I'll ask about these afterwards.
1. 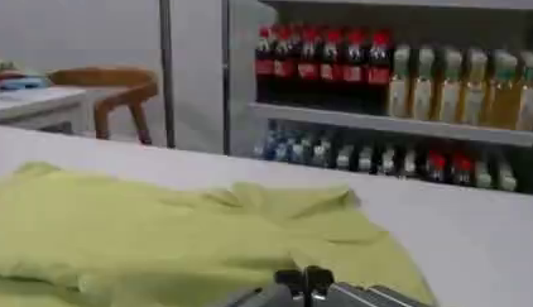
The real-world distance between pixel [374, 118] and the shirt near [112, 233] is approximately 38.5 in.
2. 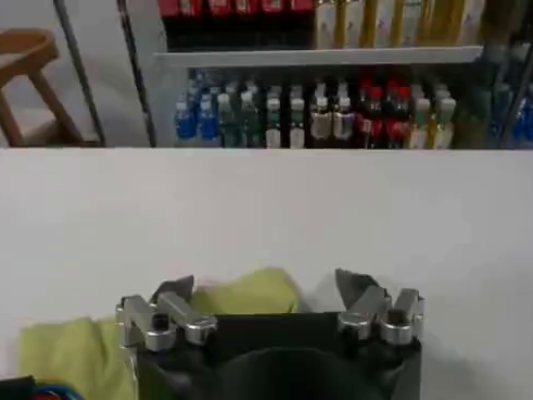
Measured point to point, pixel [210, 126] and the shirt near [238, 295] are 39.0 in apart.
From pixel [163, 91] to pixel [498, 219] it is 42.3 in.
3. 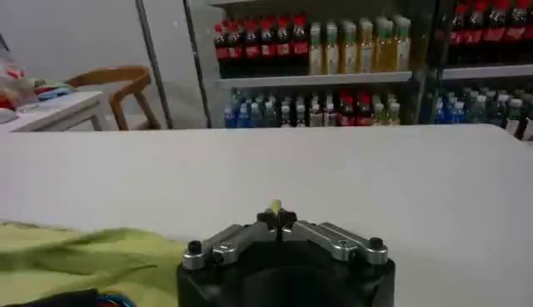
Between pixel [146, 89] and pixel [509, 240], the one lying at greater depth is pixel [146, 89].
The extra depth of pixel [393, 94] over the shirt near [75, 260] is 40.8 in.
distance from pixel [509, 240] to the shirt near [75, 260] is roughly 19.4 in
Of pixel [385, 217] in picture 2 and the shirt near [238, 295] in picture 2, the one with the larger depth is pixel [385, 217] in picture 2.
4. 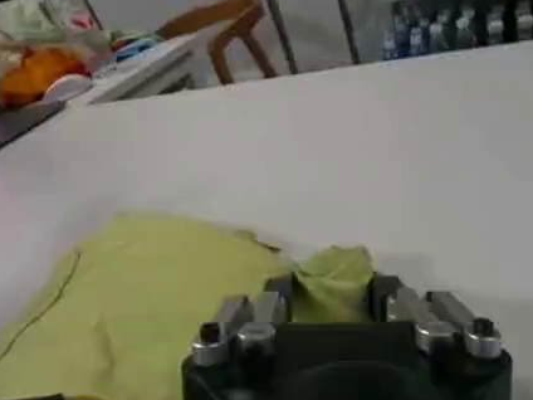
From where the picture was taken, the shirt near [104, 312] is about 11.2 in away.
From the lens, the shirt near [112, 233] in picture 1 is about 16.7 in away.
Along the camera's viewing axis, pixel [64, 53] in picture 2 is 66.5 in out.
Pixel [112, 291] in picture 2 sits 8.8 in from the camera.
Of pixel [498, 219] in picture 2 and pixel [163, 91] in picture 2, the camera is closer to pixel [498, 219] in picture 2.
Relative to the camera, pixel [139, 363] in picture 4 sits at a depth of 9.4 in.
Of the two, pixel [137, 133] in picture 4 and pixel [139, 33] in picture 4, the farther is pixel [139, 33] in picture 4.
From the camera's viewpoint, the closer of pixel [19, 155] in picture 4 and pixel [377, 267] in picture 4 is pixel [377, 267] in picture 4.
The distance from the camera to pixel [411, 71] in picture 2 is 45.5 in.
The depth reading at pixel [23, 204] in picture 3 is 17.4 in.
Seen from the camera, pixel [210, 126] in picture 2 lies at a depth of 45.2 in.
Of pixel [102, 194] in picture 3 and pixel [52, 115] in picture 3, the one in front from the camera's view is pixel [102, 194] in picture 3.
